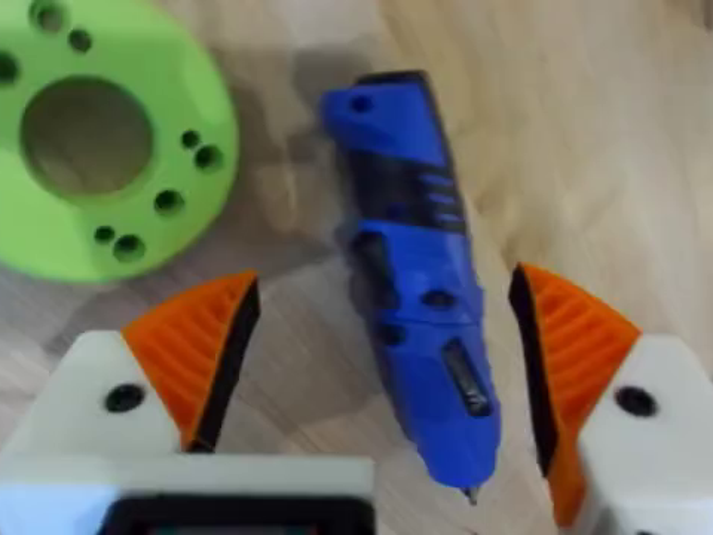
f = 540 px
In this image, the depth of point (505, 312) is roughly 0.294 m.
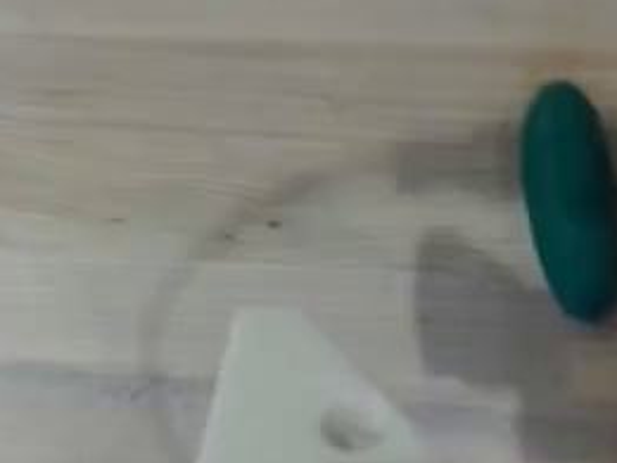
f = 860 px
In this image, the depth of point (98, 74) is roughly 0.415 m.
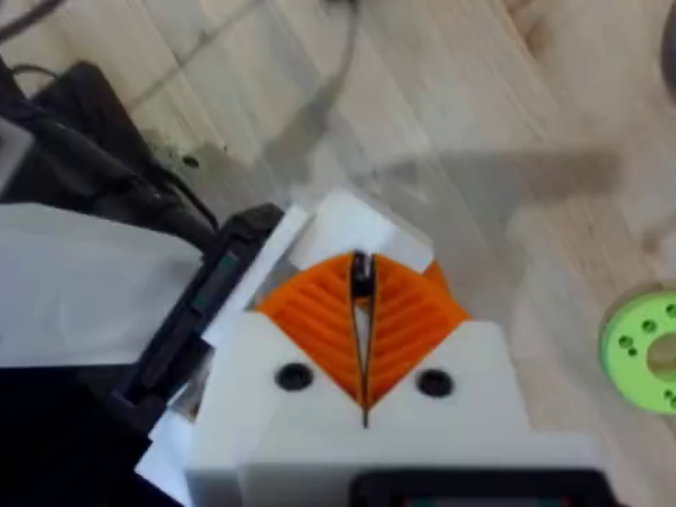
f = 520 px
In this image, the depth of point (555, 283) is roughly 0.382 m.
